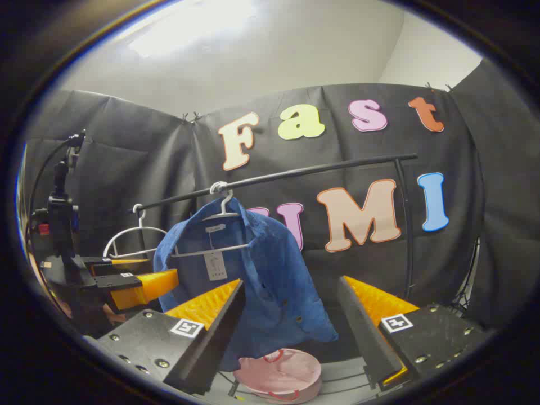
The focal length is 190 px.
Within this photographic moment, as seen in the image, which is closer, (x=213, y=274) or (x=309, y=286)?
(x=213, y=274)

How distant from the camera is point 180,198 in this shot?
489 millimetres

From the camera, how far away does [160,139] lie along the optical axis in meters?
0.796

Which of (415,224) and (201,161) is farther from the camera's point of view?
(201,161)

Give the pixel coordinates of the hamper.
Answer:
[282, 377]

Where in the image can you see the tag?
[216, 265]

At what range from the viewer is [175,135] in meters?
0.909

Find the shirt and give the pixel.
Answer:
[260, 275]

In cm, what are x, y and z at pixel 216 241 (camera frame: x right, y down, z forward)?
(-14.1, 11.3, 44.8)

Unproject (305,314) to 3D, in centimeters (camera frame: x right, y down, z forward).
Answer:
(10.5, 41.1, 47.1)

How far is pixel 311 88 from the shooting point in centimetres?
84.7

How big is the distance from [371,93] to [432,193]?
2.309 feet

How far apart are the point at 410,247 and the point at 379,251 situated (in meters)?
0.385

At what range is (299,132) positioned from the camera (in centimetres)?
83.6

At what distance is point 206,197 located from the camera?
3.196 feet

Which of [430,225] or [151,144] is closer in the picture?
[430,225]

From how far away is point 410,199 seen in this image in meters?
0.627

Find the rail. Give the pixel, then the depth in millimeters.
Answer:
[287,175], 424 millimeters

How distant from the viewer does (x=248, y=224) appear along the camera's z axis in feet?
1.415

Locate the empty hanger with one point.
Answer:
[133,236]

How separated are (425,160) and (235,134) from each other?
102.2 centimetres

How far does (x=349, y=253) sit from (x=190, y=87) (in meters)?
1.423
